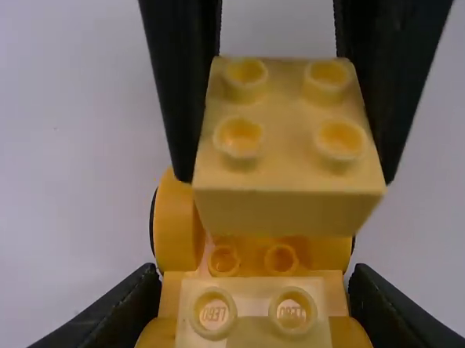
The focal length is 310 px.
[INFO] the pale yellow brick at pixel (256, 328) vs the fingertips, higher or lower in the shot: lower
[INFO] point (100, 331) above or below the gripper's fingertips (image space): below
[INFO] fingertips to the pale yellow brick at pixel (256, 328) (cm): 3.0
